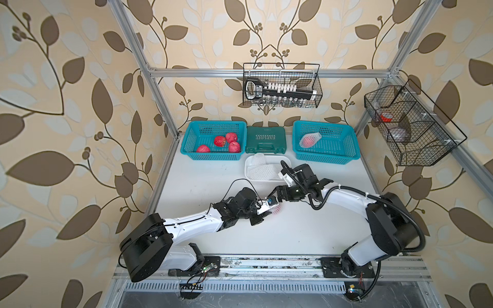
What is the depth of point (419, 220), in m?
0.793
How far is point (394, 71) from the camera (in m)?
0.905
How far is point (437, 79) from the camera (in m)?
0.711
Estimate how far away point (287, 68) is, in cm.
93.2
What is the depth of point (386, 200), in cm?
50.1
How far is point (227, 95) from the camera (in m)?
1.046
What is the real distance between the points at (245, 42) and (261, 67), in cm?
13.5
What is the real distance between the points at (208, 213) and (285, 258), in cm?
42.2
